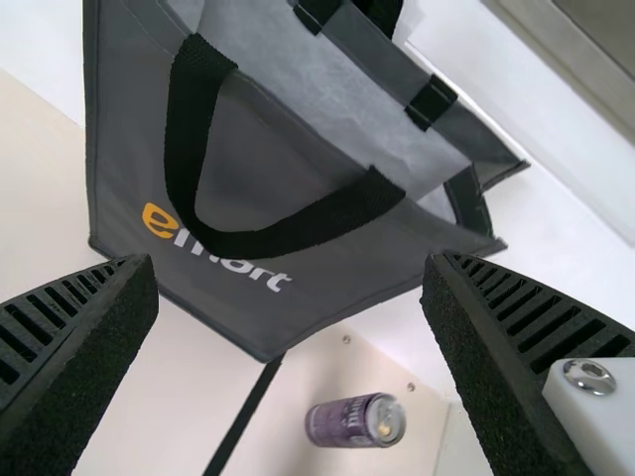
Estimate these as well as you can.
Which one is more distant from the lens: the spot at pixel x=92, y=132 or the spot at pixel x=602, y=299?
the spot at pixel x=602, y=299
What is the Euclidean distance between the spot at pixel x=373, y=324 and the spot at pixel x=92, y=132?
about 455 mm
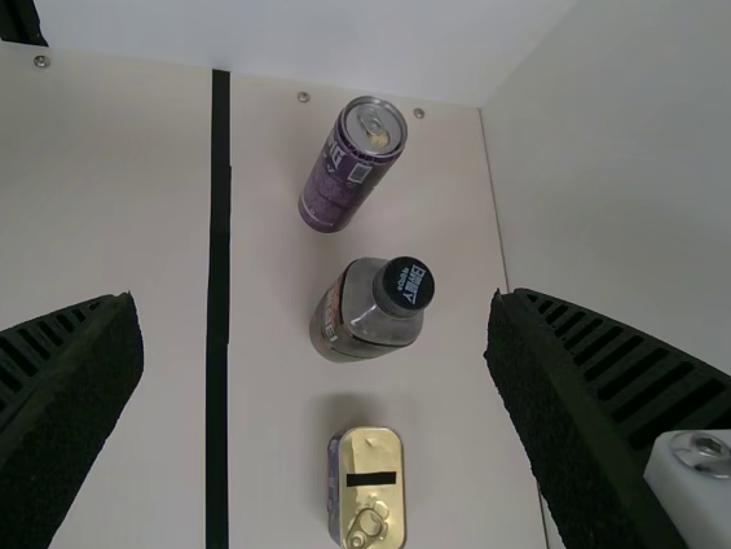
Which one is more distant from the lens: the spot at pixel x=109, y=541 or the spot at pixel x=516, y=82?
the spot at pixel x=516, y=82
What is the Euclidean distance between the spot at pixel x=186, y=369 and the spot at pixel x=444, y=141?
about 385 mm
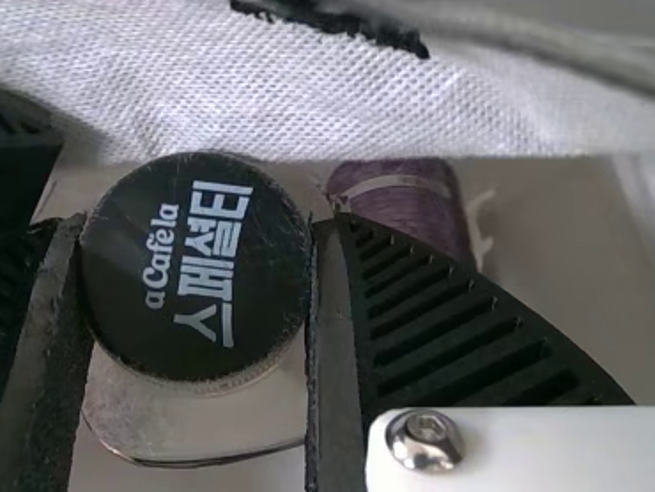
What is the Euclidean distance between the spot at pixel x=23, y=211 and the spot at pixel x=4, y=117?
about 16 mm
